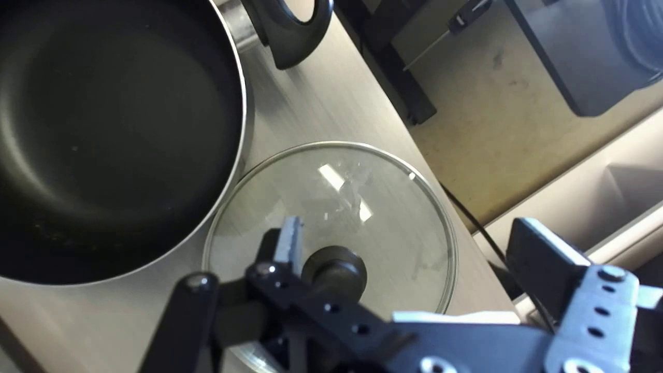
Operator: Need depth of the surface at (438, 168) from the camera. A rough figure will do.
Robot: 135 cm.
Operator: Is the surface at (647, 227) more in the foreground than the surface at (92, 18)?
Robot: No.
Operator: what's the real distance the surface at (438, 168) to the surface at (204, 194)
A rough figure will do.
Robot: 112 cm.
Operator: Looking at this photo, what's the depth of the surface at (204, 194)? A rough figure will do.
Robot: 34 cm.
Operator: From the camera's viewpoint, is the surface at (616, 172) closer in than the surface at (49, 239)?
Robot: No.
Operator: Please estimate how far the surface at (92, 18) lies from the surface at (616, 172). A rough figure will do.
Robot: 148 cm.
